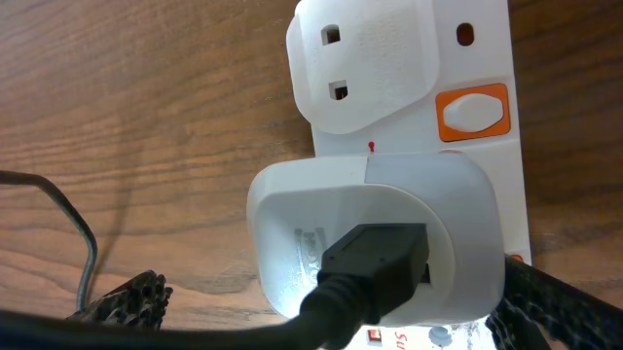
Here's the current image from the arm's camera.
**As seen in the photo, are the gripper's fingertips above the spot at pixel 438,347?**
Yes.

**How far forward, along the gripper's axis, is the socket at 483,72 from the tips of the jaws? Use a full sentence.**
To be level with the socket at 483,72, the gripper must still advance 2.6 cm.

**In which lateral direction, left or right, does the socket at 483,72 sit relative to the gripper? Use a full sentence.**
To line up with the socket at 483,72, the gripper must shift right.

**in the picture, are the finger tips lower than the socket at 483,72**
Yes.

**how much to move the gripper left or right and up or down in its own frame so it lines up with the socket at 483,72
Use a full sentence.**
Move the gripper 5.2 cm to the right and 6.0 cm up.

